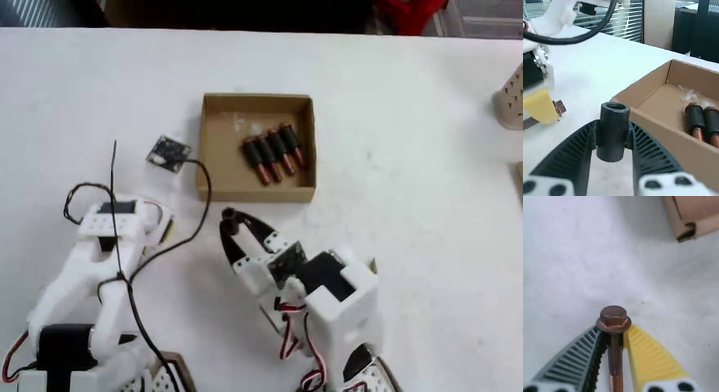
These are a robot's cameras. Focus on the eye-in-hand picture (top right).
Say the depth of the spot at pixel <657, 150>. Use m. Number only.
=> 0.097
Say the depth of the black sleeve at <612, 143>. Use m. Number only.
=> 0.119
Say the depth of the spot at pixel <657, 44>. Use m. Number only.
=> 1.622
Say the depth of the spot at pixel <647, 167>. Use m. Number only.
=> 0.085
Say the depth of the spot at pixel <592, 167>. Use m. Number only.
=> 0.168
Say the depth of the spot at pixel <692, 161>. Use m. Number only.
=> 0.150
